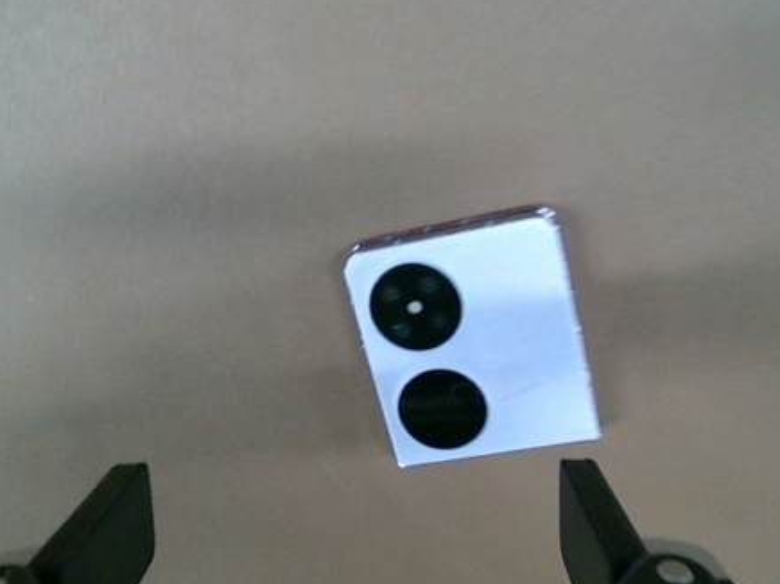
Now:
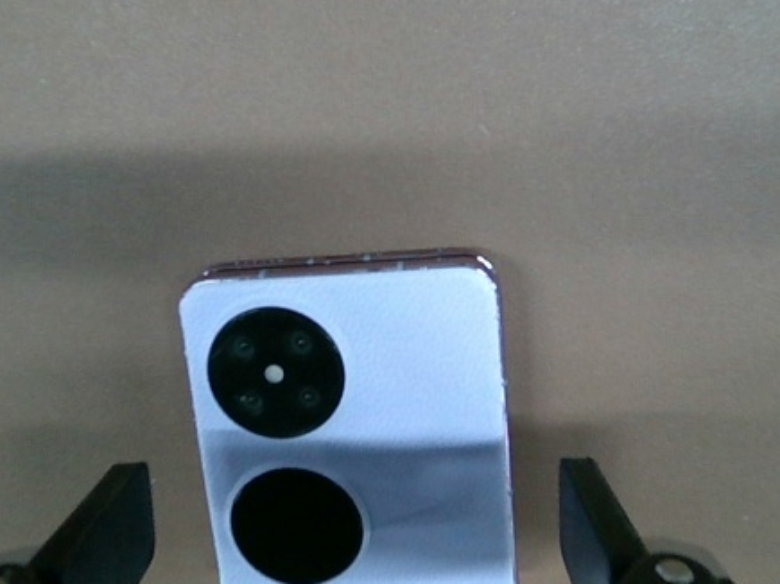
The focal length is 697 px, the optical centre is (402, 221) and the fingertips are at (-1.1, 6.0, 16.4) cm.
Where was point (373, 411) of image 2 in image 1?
[483, 324]
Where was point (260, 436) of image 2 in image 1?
[410, 350]
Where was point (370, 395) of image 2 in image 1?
[480, 313]
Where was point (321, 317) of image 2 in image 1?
[441, 266]
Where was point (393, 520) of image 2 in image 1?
[507, 396]
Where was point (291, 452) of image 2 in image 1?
[432, 358]
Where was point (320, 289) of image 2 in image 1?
[437, 247]
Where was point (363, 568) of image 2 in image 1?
[490, 432]
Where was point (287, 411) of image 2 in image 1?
[427, 331]
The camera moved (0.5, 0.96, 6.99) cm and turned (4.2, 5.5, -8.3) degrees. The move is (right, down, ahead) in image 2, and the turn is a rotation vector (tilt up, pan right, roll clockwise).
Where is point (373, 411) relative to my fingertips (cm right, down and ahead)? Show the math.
Match in image 1: (483, 324)
Lens distortion: small
Corrected for the turn = (483, 324) rotated by (-4.2, -5.5, 8.3) degrees = (397, 382)
Disparity in y = 382 - 411 = -29 px
Pixels from centre = 382 - 221 = 161 px
Depth = (focal length · move down - pixels from centre · move ahead) / disparity = (697 · 0.96 - 161 · 6.99) / (-29) = (669.12 - 1125.39) / (-29) = -456.27 / (-29) = 15.7 cm
Right of the camera = (x - centre x) · depth / focal length = (373 - 402) · 15.7 / 697 = -0.7 cm
Down from the camera = (y - centre y) · depth / focal length = (411 - 221) · 15.7 / 697 = 4.3 cm
Offset = (right, down, depth) - fingertips = (-0.7, 4.3, 15.7) - (-1.1, 6.0, 16.4) = (0.4, -1.7, -0.7) cm
Is that point where the fingertips would close? maybe
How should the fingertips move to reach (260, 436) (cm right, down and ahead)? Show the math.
Match in image 1: (410, 350)
Lens distortion: small
Corrected for the turn = (410, 350) rotated by (-4.2, -5.5, 8.3) degrees = (320, 399)
Disparity in x = 320 - 260 = 60 px
Pixels from centre = 320 - 402 = -82 px
Depth = (focal length · move right - pixels from centre · move ahead) / disparity = (697 · 0.5 - (-82) · 6.99) / 60 = (348.5 - (-573.18)) / 60 = 921.68 / 60 = 15.4 cm
Right of the camera = (x - centre x) · depth / focal length = (260 - 402) · 15.4 / 697 = -3.1 cm
Down from the camera = (y - centre y) · depth / focal length = (436 - 221) · 15.4 / 697 = 4.8 cm
Offset = (right, down, depth) - fingertips = (-3.1, 4.8, 15.4) - (-1.1, 6.0, 16.4) = (-2.0, -1.2, -1.0) cm
Is that point where the fingertips would close? maybe
